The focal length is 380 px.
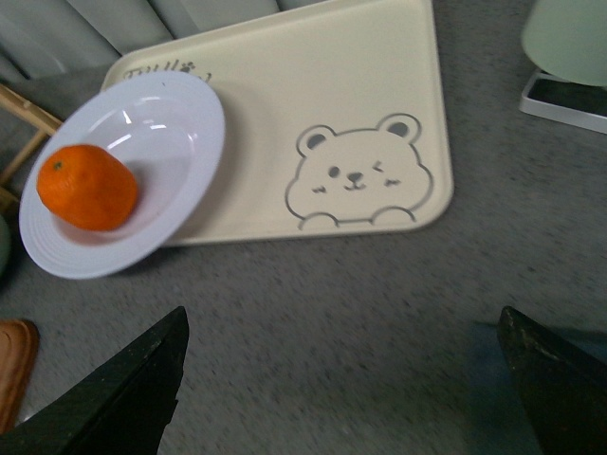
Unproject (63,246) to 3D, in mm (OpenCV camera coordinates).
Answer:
(-210, 13, 326)

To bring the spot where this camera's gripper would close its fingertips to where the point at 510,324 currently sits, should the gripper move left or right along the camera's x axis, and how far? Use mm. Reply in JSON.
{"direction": "right", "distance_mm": 45}

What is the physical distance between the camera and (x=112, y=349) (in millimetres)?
306

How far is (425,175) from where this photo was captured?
27.9cm

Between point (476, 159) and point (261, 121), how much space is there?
192 millimetres

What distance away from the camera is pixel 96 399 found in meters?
0.066

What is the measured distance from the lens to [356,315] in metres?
0.257

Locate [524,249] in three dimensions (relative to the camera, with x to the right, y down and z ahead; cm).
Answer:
(14.1, 1.1, 24.0)

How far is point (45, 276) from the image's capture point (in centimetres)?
36.6

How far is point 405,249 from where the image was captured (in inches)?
10.39

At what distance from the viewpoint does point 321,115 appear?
1.103ft

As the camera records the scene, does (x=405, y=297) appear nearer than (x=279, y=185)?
Yes

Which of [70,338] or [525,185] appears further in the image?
[70,338]

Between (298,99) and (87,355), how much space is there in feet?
0.951

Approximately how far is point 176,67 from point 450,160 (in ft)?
1.080

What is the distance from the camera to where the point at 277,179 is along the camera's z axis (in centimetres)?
32.2

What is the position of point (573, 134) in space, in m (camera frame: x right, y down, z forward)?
(0.188, -0.069, 0.261)

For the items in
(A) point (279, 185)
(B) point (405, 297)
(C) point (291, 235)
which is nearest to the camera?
(B) point (405, 297)

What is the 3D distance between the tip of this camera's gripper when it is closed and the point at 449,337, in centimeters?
16.1

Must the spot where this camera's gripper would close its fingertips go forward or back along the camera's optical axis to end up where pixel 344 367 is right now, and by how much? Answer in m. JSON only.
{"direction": "forward", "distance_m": 0.145}

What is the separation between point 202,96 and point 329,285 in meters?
0.220

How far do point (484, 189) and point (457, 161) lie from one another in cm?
3.0

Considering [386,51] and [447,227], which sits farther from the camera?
[386,51]

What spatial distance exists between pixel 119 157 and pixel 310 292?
0.267 metres

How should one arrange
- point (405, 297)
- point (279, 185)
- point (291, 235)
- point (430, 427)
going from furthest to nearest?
1. point (279, 185)
2. point (291, 235)
3. point (405, 297)
4. point (430, 427)

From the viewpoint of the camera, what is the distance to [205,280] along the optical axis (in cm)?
30.5

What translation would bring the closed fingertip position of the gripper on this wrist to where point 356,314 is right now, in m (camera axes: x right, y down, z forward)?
(0.028, 0.033, 0.157)
